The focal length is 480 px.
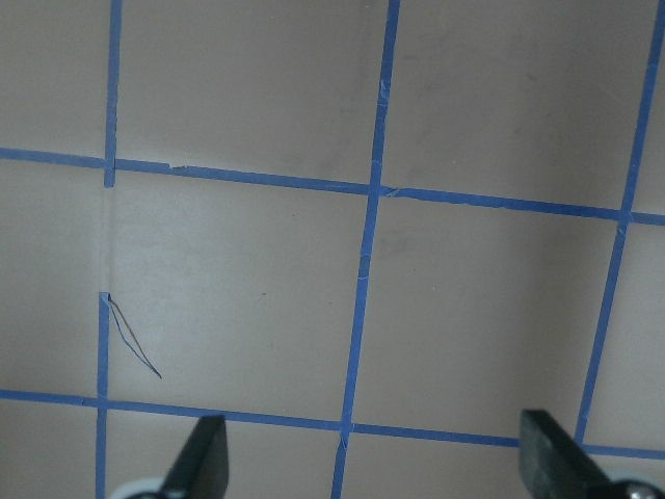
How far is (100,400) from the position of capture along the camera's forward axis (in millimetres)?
484

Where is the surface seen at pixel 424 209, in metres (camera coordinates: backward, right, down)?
(-0.453, 0.084, -0.038)

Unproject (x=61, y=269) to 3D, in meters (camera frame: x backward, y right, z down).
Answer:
(-0.463, -0.262, 0.019)

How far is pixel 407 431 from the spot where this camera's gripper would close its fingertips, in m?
0.360

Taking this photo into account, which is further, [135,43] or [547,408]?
[547,408]

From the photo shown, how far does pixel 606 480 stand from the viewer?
110 mm

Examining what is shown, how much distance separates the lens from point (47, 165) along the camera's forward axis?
44.7cm

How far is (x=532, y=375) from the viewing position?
1.575 ft

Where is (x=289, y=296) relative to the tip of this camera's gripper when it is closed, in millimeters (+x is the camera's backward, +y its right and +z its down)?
(-307, -56, -12)

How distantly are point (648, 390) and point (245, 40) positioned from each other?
516 millimetres

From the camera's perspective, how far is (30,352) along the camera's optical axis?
18.77 inches

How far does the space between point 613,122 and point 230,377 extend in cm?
43.6

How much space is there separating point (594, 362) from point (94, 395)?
0.501 m

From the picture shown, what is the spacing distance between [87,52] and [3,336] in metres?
0.286

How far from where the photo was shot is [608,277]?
46.4 centimetres

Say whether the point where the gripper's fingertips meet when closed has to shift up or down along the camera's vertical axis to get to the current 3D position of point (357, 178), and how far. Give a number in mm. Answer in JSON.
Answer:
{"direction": "up", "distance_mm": 124}

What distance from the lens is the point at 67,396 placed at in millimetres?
484

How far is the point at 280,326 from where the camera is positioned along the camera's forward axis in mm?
472

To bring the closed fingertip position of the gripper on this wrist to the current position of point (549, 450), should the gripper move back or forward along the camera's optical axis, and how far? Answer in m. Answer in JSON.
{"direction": "back", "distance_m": 0.035}

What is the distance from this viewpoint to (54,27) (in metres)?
0.427

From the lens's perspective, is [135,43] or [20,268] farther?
[20,268]

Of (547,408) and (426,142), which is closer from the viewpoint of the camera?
(426,142)

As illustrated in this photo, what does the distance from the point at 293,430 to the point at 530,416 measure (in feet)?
1.271

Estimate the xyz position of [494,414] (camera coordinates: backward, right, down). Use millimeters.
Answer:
(-487, 161, 166)

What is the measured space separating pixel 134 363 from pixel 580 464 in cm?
45.0
